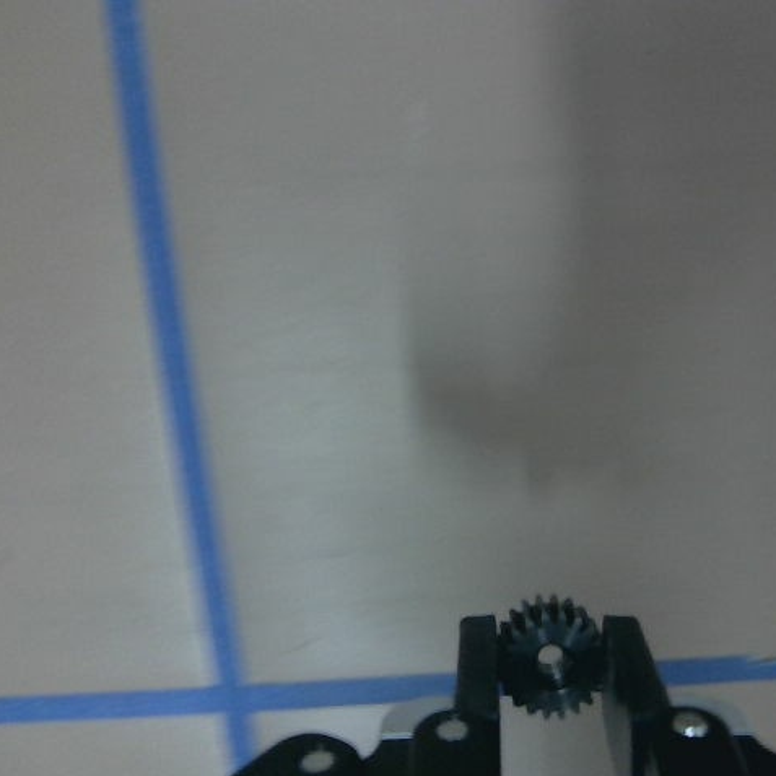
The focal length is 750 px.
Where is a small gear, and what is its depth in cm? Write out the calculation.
Pixel: (553, 658)
Endpoints: (552, 596), (552, 713)
Apparent size = 713 - 596 = 117 px
True size ≈ 2.3 cm
Distance = focal length * true size / apparent size = 750 * 2.3 / 117 = 14.7 cm
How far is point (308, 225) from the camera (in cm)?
22.5
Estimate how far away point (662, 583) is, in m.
0.25
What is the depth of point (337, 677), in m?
0.25
